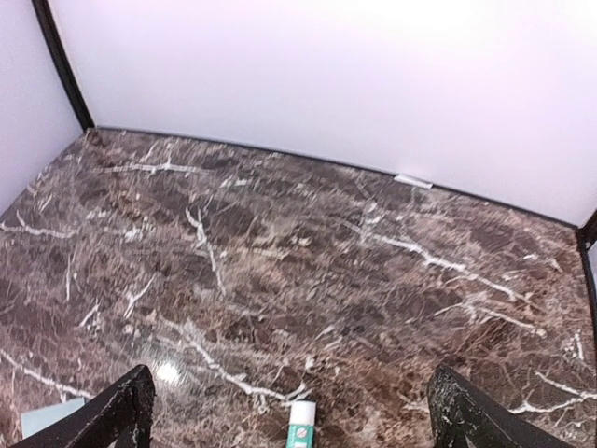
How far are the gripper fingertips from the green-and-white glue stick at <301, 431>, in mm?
Looks like 213 millimetres.
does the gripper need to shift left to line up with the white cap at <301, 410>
no
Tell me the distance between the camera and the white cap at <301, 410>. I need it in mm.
Roughly 268 millimetres.
